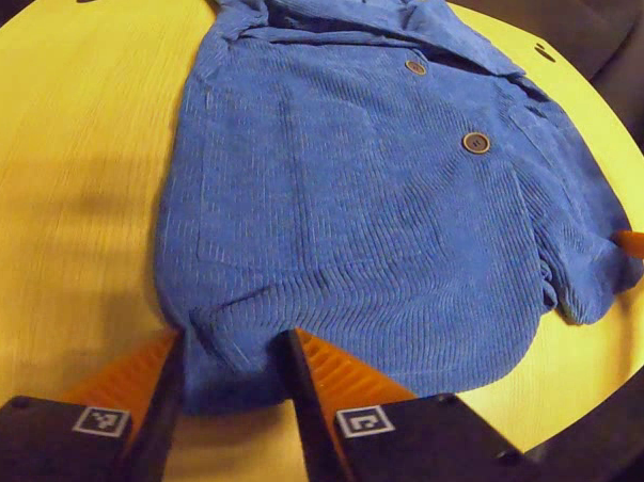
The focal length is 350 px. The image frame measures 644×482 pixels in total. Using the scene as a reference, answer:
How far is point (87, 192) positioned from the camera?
0.162 m

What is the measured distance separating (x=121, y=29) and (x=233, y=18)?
12.4 cm

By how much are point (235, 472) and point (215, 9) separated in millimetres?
448

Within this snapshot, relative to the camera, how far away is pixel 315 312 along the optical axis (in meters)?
0.155

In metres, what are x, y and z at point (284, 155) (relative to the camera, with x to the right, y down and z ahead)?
(-0.021, -0.058, 0.195)

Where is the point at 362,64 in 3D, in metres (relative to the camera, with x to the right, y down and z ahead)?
(0.044, -0.169, 0.259)

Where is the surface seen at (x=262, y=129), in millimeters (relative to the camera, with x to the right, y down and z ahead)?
(-35, -80, 202)

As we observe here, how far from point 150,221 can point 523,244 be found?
0.224 m

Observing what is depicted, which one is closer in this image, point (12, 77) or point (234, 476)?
point (234, 476)

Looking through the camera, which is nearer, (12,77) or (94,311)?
(94,311)

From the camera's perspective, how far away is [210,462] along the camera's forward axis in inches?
4.63

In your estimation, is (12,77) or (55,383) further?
(12,77)

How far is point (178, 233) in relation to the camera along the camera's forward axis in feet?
0.513

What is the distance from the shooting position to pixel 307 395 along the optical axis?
0.098 meters

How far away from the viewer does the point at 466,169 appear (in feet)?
0.726

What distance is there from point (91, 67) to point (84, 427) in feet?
1.006

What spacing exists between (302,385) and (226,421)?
5.6cm

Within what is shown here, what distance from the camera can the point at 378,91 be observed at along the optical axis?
0.238m

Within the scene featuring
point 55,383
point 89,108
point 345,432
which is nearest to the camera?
point 345,432

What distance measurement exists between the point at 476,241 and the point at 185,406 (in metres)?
0.186

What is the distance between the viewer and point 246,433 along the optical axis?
5.03 inches

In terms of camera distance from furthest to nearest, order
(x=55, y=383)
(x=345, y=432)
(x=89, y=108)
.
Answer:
1. (x=89, y=108)
2. (x=55, y=383)
3. (x=345, y=432)

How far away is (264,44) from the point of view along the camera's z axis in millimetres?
241
